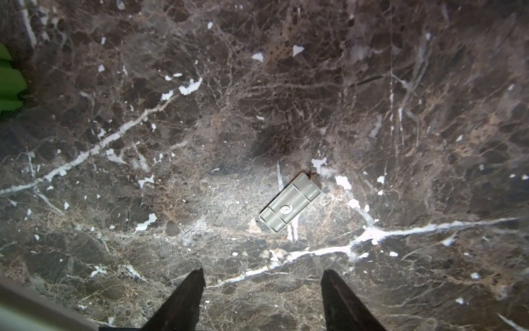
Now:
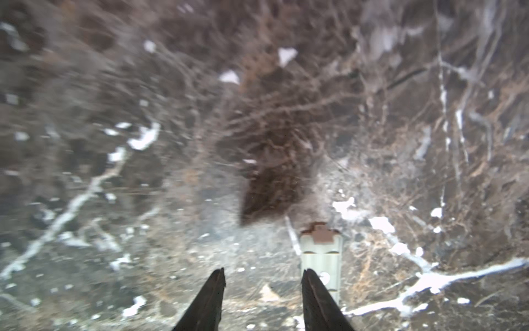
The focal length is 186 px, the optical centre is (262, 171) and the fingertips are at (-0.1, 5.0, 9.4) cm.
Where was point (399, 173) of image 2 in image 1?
[359, 145]
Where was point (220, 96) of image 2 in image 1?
[249, 68]
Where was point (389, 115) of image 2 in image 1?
[357, 102]
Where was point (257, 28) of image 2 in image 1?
[282, 29]
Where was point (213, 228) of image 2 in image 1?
[223, 165]
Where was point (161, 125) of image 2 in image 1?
[204, 80]
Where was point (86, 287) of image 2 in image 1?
[112, 199]
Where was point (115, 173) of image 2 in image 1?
[161, 108]
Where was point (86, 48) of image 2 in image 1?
[167, 17]
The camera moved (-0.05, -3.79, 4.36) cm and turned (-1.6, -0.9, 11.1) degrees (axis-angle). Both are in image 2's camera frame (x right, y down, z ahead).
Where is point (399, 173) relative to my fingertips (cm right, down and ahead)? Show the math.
Same point in image 1: (359, 145)
Lens distortion: small
Without the rotation = (359, 145) rotated by (1.6, 0.9, -11.1) degrees = (356, 121)
Parallax in y = 121 - 173 = -52 px
Pixels from centre = 121 - 171 = -50 px
Depth = (focal length * move down - pixels from centre * move ahead) / parallax = (186 * (-3.79) - (-50) * 4.36) / (-52) = (-704.94 - (-218)) / (-52) = -486.94 / (-52) = 9.4 cm
Right of the camera = (x - centre x) * depth / focal length = (399 - 262) * 9.4 / 186 = 6.9 cm
Down from the camera = (y - centre y) * depth / focal length = (173 - 171) * 9.4 / 186 = 0.1 cm
From the fingertips = (right, down, depth) - fingertips = (6.9, 0.1, 9.4) - (-0.1, 5.0, 9.4) = (7.0, -4.9, 0.0) cm
If I closed now, would that point be between the fingertips? no
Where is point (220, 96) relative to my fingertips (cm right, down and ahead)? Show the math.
Same point in image 1: (249, 68)
Lens distortion: small, but non-square pixels can throw off triangulation
Depth ≈ 9.4 cm
Right of the camera ≈ -2.2 cm
Down from the camera ≈ -3.6 cm
From the fingertips = (right, down, depth) - fingertips = (-2.2, -3.6, 9.4) - (-0.1, 5.0, 9.4) = (-2.1, -8.6, 0.0) cm
If I closed now, would that point be between the fingertips? no
